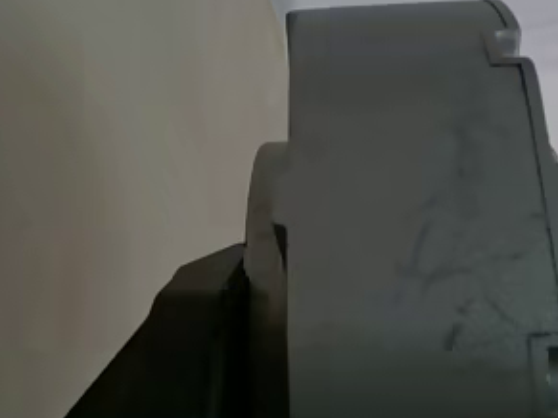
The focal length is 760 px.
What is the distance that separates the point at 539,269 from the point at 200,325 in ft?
0.11

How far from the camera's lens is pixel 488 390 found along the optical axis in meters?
0.07

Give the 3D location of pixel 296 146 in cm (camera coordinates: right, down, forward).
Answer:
(0.2, -0.7, 8.3)

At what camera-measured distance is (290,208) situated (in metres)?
0.08

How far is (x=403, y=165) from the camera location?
80mm

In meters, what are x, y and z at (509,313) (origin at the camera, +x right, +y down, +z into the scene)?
(0.022, 0.010, 0.071)

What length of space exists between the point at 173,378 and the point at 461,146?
0.04 metres

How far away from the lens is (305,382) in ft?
0.23

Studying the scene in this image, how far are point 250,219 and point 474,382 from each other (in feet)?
0.11

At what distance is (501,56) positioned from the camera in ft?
0.29

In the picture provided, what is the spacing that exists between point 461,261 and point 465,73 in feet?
0.08

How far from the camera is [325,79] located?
0.09 metres

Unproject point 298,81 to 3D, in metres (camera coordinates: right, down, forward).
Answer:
(0.002, -0.015, 0.090)

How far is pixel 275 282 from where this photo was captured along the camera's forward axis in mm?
80

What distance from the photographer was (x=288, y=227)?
0.08 meters

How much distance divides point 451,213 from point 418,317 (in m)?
0.01

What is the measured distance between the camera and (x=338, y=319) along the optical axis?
72 millimetres
